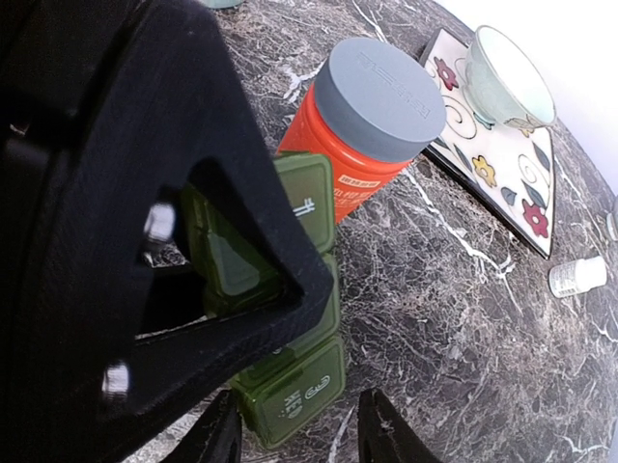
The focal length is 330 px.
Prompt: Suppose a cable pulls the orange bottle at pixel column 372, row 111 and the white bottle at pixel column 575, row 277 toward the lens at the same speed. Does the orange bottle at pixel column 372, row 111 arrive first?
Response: Yes.

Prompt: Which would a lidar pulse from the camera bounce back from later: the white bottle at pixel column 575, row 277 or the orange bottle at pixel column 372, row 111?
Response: The white bottle.

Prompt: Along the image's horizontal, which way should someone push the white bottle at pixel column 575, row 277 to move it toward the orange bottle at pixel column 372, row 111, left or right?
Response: Left.

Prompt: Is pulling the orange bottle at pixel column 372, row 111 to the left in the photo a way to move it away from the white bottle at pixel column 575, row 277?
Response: Yes.

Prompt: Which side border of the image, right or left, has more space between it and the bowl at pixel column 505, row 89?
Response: Left.

